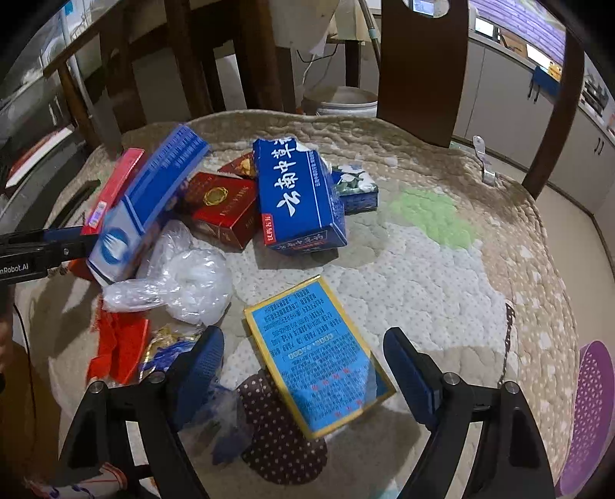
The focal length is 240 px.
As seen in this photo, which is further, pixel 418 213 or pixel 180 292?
pixel 418 213

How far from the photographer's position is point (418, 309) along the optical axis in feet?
0.48

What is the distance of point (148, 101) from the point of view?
0.25 m

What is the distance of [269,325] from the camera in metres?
0.13

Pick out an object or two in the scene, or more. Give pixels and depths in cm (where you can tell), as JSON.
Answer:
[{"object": "metal clip", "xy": [482, 157], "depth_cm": 24.8}, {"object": "dark red box", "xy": [223, 207], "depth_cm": 17.7}, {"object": "purple perforated basket", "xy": [588, 407]}, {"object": "red wrapper", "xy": [119, 345], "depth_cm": 11.7}, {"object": "clear plastic bag", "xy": [181, 276]}, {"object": "flat light-blue box", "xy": [315, 349], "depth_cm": 12.3}]

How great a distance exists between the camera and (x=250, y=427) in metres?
0.11

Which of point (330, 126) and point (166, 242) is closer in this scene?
point (166, 242)

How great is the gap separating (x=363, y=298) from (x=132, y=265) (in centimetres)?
16.8

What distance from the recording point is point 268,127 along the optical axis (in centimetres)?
25.7

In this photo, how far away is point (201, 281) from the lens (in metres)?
0.14

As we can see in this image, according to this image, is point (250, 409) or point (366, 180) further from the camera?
point (366, 180)

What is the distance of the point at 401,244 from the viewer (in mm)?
179

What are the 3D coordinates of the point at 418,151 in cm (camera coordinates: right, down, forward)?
(13.5, -13.4, 23.0)

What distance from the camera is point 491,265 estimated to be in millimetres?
159

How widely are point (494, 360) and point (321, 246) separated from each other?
155 mm

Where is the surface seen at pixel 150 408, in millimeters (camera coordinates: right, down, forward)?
(-48, 45, 52)

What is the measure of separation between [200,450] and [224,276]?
107mm

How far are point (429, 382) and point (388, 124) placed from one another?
0.26 metres
